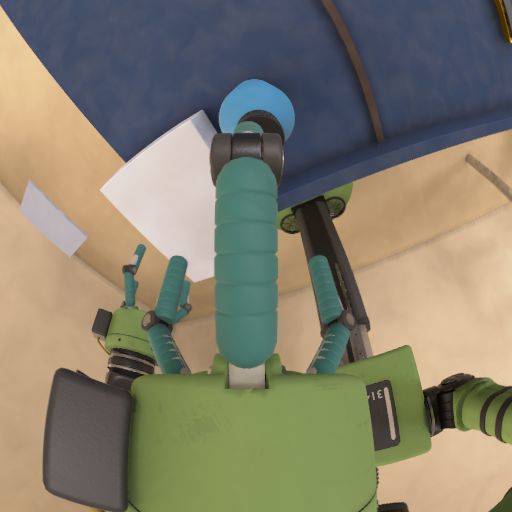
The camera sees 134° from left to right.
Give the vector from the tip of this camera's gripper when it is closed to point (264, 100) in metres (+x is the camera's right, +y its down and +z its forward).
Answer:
(0.011, -0.102, 0.005)

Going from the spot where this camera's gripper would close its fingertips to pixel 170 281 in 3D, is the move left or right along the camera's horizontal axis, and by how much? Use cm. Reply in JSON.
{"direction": "left", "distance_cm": 4.9}

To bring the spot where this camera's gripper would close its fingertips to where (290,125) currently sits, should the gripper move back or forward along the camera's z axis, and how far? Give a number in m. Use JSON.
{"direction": "forward", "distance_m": 0.030}

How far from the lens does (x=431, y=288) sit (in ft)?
4.314

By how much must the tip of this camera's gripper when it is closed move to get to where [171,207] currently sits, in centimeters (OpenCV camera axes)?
(-12.9, -6.0, 19.0)

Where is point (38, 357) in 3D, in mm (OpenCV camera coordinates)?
(-1665, 777, 936)

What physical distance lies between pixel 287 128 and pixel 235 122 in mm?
45

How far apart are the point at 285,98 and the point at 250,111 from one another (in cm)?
4.8

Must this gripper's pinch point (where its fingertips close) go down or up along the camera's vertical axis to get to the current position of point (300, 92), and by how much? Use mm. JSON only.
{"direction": "up", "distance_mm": 230}

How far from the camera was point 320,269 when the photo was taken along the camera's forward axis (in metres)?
0.140

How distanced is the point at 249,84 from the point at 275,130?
7.0 centimetres

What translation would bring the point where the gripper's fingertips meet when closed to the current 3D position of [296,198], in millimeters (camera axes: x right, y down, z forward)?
(72, -79, 220)

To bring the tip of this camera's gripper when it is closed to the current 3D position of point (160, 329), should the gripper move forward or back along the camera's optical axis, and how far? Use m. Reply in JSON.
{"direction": "back", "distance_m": 0.022}

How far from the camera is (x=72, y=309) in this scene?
4.575 feet

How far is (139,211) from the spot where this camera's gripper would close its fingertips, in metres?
0.275

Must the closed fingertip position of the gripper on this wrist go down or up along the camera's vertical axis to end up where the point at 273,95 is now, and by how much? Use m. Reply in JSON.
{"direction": "up", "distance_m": 0.111}

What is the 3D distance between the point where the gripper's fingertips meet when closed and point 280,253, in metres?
1.509

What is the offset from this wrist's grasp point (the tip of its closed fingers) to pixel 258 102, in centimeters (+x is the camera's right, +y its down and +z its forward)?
(0.7, -9.9, 0.4)

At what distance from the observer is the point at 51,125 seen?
73.0 cm

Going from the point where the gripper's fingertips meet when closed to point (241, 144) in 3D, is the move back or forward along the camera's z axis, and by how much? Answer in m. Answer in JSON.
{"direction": "back", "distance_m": 0.089}
